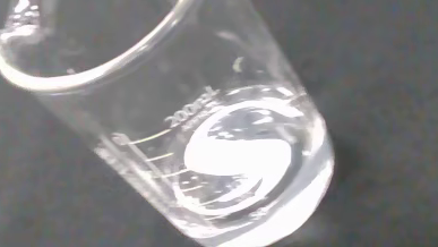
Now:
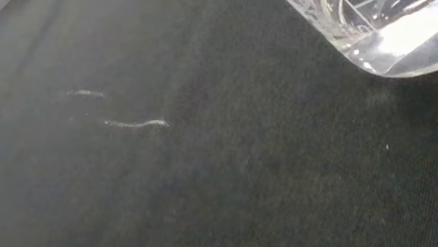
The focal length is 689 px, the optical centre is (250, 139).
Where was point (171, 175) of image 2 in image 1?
out of view
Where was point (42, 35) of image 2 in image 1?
out of view
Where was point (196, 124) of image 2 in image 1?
out of view
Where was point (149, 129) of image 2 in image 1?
out of view
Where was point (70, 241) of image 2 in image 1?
out of view
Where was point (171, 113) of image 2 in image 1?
out of view
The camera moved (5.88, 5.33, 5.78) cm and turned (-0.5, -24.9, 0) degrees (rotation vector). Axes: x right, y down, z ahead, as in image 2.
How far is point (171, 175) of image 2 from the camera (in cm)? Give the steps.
Match in image 1: out of view, so can't triangulate
Depth by eye ≈ 23.1 cm
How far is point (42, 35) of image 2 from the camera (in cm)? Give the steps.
Match in image 1: out of view, so can't triangulate
Depth by eye ≈ 48.3 cm
